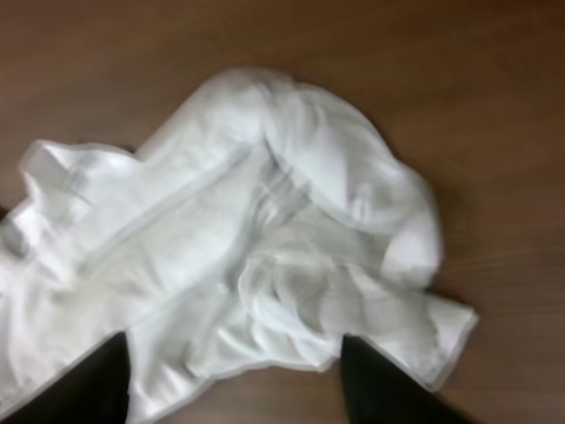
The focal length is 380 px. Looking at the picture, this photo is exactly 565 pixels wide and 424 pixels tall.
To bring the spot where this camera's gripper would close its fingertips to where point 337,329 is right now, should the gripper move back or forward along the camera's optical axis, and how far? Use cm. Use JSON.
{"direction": "forward", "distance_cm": 14.9}

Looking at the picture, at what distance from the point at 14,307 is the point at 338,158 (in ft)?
1.053

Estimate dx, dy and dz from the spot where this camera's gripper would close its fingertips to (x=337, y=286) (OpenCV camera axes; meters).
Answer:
(0.044, 0.013, 0.154)

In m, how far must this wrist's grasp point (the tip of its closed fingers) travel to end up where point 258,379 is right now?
0.202

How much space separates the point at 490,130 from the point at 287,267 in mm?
148

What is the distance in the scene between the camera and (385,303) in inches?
9.52

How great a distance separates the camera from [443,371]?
0.247m

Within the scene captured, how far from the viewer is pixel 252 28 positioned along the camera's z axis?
27.1cm

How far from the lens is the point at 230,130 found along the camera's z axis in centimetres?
27.2

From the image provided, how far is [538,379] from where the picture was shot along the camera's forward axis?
0.769ft

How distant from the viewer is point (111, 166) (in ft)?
0.977

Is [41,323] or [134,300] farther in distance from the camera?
[41,323]

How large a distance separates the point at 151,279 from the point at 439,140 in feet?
0.738

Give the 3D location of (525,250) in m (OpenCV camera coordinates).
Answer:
(0.140, 0.022, 0.234)

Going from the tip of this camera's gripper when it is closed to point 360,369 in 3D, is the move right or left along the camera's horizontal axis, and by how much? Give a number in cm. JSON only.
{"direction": "right", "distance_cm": 2.6}

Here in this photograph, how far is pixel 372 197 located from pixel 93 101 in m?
0.238

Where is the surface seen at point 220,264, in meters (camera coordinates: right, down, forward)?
(-0.045, 0.038, 0.275)

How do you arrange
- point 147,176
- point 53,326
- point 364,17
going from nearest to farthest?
point 364,17 < point 147,176 < point 53,326

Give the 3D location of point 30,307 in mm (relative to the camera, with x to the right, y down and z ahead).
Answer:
(-231, 88, 326)

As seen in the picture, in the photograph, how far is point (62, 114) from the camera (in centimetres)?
31.5

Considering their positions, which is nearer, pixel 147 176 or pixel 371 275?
pixel 371 275

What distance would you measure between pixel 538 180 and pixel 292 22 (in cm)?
18.2

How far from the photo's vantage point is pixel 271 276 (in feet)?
0.850

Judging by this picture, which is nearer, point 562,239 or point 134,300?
point 562,239

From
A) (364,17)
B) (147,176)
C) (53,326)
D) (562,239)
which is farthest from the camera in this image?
(53,326)

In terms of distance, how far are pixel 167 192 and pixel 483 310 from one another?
22.5cm

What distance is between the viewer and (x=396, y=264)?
0.806ft
